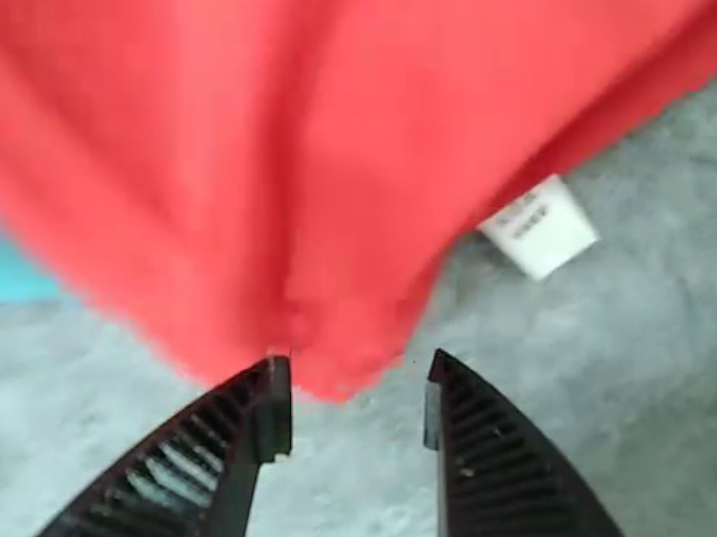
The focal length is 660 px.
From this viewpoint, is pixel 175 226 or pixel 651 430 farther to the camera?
pixel 651 430

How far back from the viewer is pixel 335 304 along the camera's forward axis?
128 mm

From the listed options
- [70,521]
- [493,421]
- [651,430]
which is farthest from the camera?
[651,430]

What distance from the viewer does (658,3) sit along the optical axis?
0.358ft

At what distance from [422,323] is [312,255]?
3.1 centimetres

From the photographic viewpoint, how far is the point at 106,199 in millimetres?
116

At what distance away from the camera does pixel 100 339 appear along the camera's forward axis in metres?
0.145

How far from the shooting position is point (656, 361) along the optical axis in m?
0.144

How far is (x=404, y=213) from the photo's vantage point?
120mm

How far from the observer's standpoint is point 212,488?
0.297 ft

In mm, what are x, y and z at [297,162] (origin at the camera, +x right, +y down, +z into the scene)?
(-11, -19, 118)

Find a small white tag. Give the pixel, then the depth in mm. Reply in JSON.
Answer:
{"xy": [536, 227], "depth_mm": 134}

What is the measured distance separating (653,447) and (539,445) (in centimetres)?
6.7

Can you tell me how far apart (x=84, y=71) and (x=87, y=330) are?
0.061 metres

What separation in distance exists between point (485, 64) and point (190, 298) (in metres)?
0.067

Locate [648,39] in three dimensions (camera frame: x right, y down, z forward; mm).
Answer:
(47, -37, 111)

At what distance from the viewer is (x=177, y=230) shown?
11.9cm

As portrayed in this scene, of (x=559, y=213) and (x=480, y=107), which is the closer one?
(x=480, y=107)
